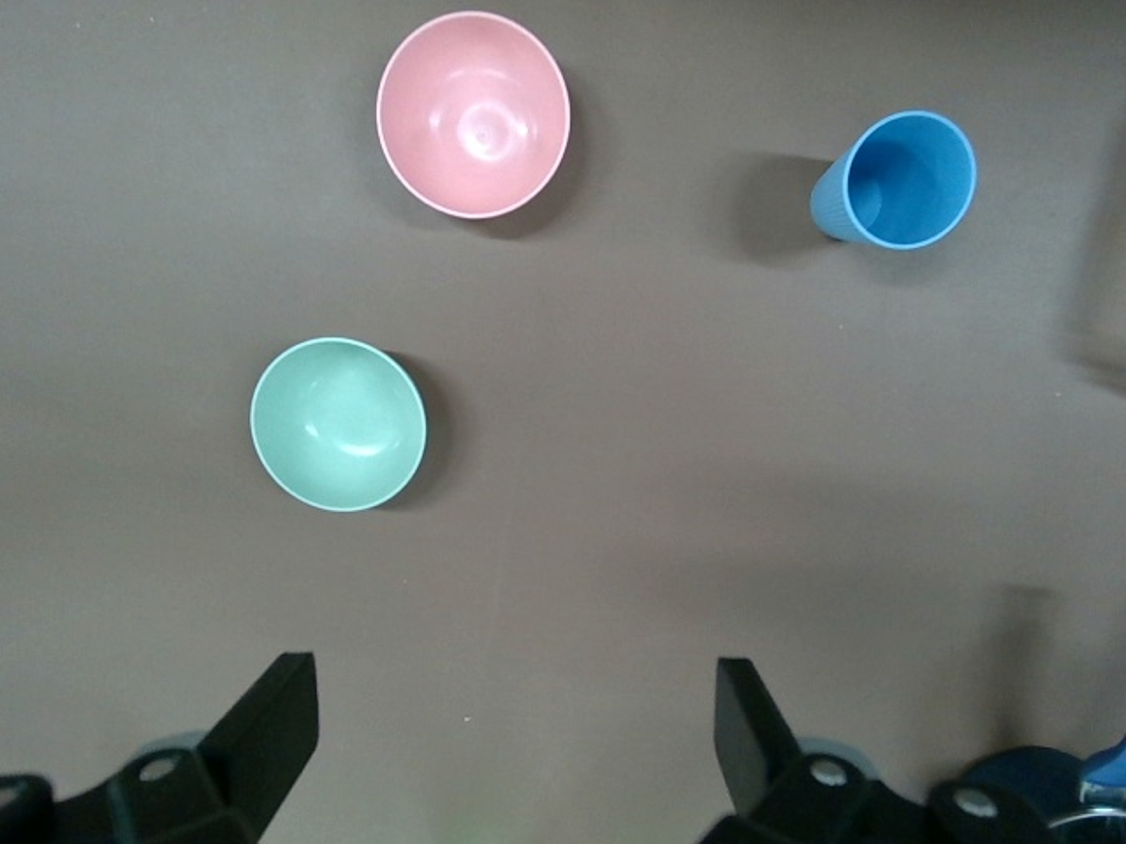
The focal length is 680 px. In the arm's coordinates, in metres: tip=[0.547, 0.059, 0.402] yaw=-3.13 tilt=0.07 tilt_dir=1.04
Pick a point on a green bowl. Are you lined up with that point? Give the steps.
Green bowl: pixel (338, 417)
Spot straight below the gripper: (566, 412)
Gap right in the image ≈ -0.189 m
Gap up in the image ≈ -0.002 m
Image right, in the arm's axes = (cos(yaw), sin(yaw)) = (cos(-3.13), sin(-3.13)) = (-1.000, -0.012)
Image up, in the arm's axes = (-sin(yaw), cos(yaw)) = (0.012, -1.000)
Move = gap right * image right + gap up * image up = -0.189 * (-1.000, -0.012) + (-0.002) * (0.012, -1.000) = (0.189, 0.004) m
Target = tip + move = (0.547, 0.059) + (0.189, 0.004) = (0.736, 0.063) m
Length of the move = sqrt(0.189^2 + 0.004^2) = 0.189 m
Lined up (within 0.02 m)? 0.189 >= 0.02, so no
